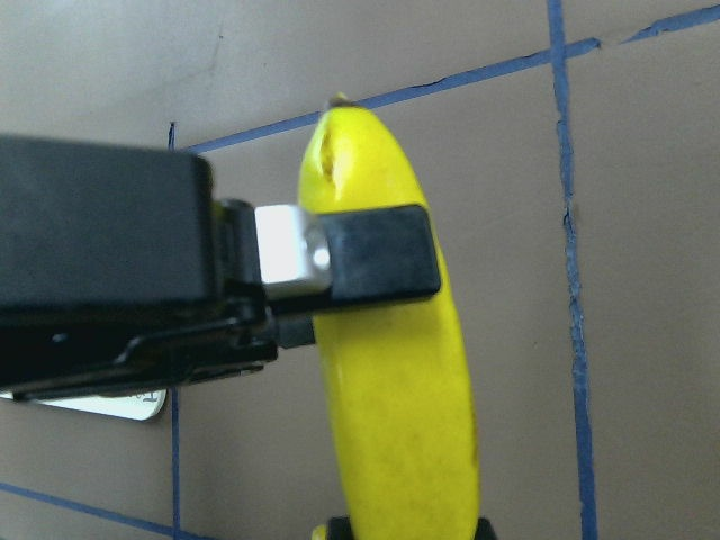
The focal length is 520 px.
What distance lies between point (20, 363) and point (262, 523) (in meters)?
0.44

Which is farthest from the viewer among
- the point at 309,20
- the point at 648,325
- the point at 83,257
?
the point at 309,20

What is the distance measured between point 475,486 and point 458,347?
0.04 m

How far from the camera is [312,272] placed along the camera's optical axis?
0.374 ft

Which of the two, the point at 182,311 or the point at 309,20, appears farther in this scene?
the point at 309,20

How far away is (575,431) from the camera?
0.35 meters

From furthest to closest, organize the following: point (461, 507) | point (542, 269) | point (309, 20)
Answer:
point (309, 20)
point (542, 269)
point (461, 507)

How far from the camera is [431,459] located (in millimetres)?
127

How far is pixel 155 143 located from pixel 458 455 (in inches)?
21.49

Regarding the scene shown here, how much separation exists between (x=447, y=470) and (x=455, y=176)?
11.89 inches

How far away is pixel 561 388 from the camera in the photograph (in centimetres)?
35.5

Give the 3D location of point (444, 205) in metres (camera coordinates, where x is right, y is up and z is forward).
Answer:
(0.065, 0.049, 0.403)

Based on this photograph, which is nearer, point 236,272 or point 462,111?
point 236,272

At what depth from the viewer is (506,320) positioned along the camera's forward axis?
1.232 feet

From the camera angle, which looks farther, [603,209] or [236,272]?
[603,209]

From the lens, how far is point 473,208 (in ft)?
1.28

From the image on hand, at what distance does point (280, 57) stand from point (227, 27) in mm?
84

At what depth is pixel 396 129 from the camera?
0.43m

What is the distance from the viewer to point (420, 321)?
5.19 inches

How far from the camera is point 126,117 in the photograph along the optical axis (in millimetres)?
604

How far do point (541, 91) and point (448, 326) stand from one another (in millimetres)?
295

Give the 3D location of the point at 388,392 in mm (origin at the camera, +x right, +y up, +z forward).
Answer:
(7, -31, 128)

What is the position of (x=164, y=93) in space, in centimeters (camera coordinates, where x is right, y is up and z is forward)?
(-21.7, 19.2, 57.3)
